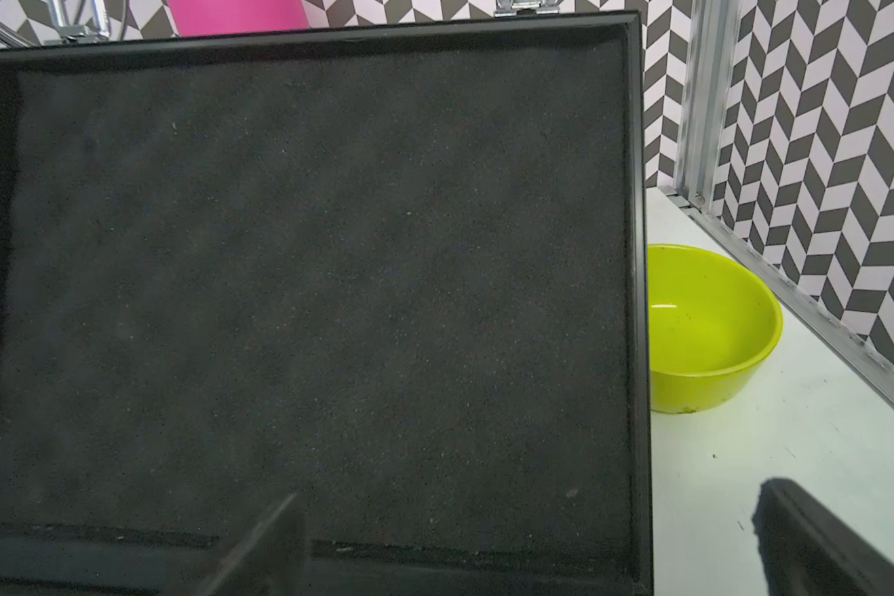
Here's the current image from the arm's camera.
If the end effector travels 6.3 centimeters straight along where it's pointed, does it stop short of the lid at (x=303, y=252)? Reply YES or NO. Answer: YES
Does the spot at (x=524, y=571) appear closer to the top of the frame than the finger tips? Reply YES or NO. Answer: NO
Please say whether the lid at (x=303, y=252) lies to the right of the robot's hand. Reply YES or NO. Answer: NO
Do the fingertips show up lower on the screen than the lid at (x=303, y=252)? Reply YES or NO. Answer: YES
